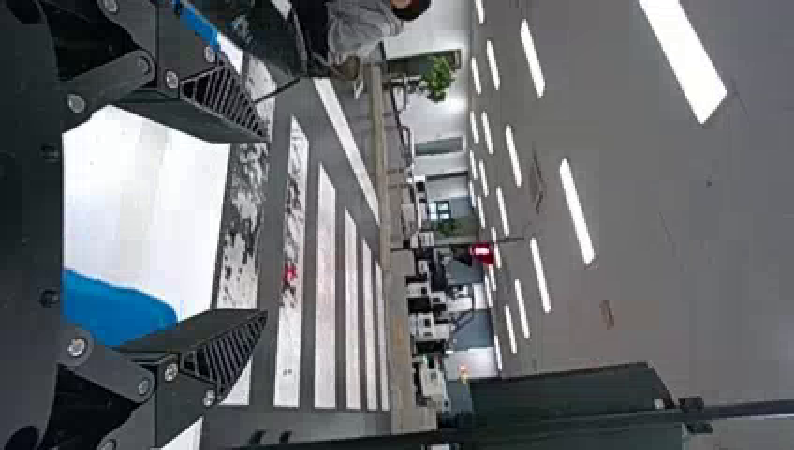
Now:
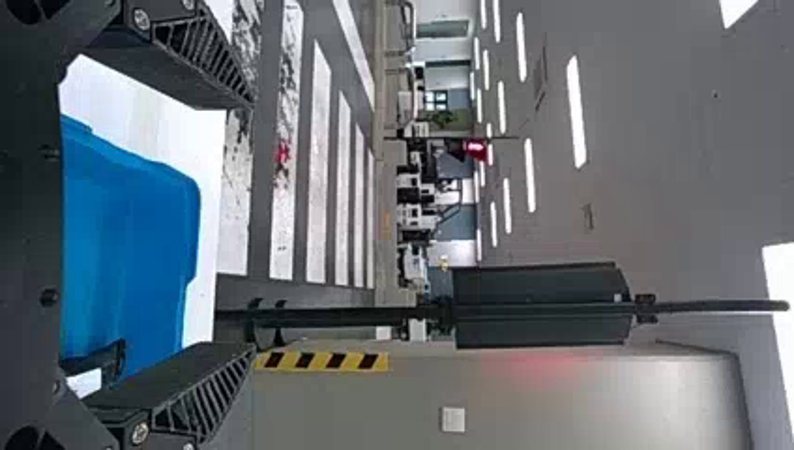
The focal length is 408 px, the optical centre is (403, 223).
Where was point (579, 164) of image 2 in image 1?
[588, 260]
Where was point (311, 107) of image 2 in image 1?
[317, 225]
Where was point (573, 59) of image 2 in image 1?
[565, 162]
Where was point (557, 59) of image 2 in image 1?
[549, 163]
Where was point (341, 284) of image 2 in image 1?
[353, 407]
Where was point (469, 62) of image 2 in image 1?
[466, 173]
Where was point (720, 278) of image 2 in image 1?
[770, 373]
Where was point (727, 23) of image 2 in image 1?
[701, 118]
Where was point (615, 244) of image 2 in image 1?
[642, 341]
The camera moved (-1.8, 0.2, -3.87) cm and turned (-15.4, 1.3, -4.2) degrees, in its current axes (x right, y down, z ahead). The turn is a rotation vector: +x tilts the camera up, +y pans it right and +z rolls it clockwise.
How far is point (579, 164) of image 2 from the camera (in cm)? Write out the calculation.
Same point in image 1: (588, 260)
Lens distortion: small
Corrected for the turn = (588, 260) rotated by (15.4, -1.3, 4.2) degrees = (579, 163)
Shift in y = 163 - 164 = -1 px, too small to triangulate
Estimated depth ≈ 442.1 cm
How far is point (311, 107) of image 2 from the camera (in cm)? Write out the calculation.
Same point in image 1: (317, 225)
Lens distortion: small
Corrected for the turn = (317, 225) rotated by (15.4, -1.3, 4.2) degrees = (308, 105)
Shift in x = 308 - 311 = -3 px, too small to triangulate
Estimated depth ≈ 363.5 cm
